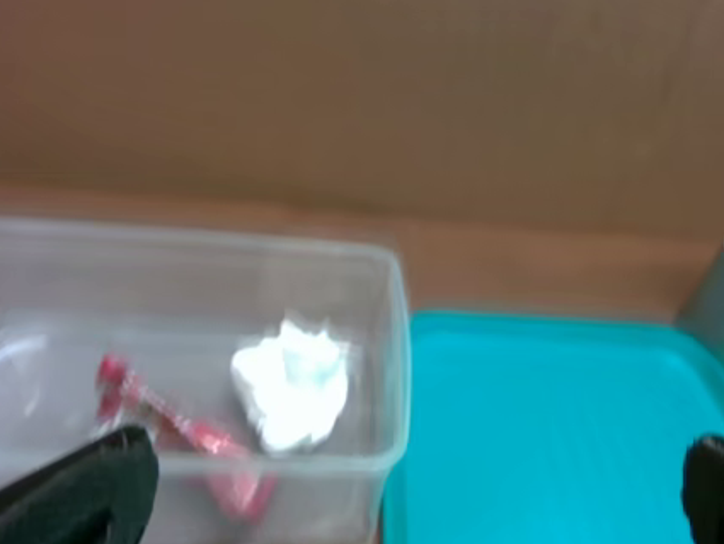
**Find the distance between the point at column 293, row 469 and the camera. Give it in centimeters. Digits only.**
27.8

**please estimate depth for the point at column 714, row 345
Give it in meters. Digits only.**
0.477

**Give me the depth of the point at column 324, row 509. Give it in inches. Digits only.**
12.1

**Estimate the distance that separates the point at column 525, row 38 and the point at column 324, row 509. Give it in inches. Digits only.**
18.1

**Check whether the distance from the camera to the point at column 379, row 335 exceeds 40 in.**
no

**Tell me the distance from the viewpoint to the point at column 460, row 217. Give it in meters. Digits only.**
0.638

